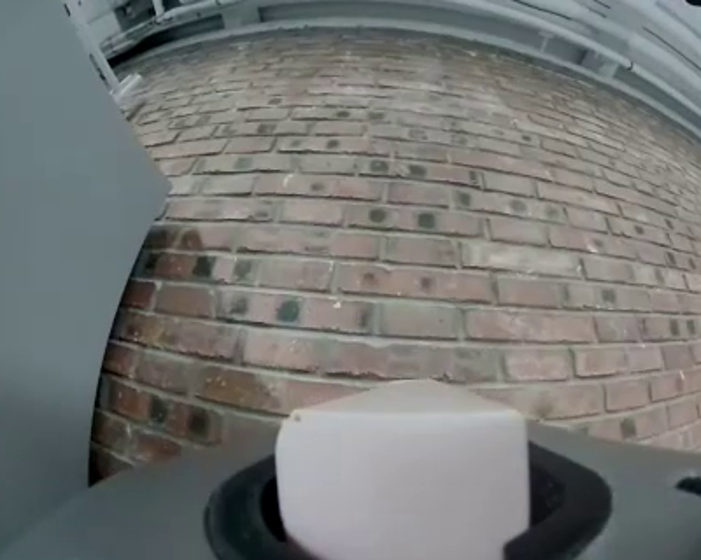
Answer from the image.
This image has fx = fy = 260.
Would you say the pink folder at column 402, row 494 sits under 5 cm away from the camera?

No.

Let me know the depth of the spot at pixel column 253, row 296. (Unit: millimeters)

392 mm.

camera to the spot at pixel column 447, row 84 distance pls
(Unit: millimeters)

616 mm.

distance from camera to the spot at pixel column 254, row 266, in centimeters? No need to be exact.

41 cm.

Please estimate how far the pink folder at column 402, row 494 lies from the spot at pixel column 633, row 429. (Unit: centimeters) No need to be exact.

49 cm.

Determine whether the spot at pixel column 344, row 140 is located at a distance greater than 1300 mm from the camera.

No.

